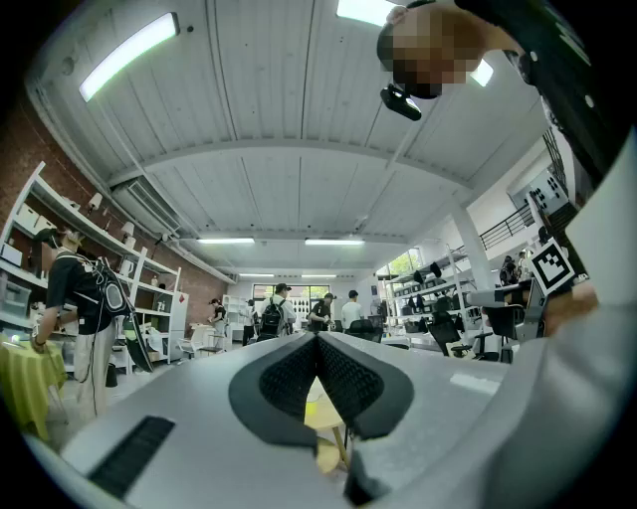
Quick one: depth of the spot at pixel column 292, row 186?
218.1 cm

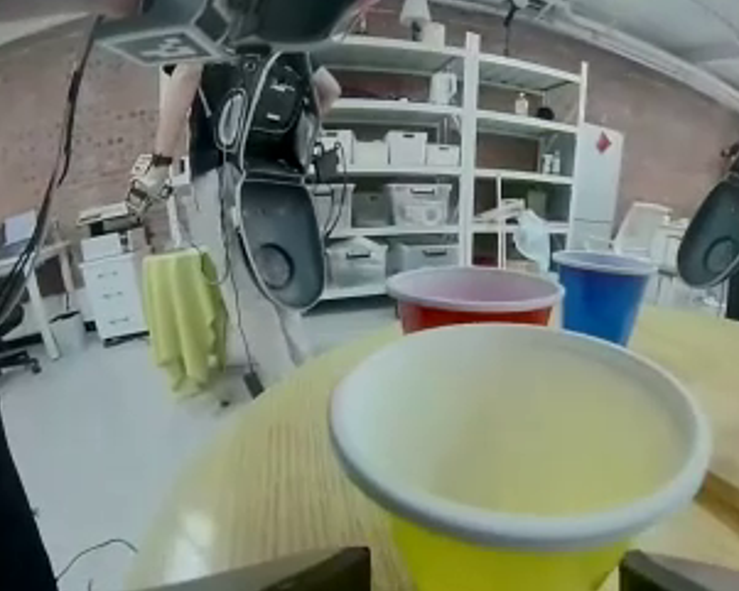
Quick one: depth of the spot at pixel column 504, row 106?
339.2 cm

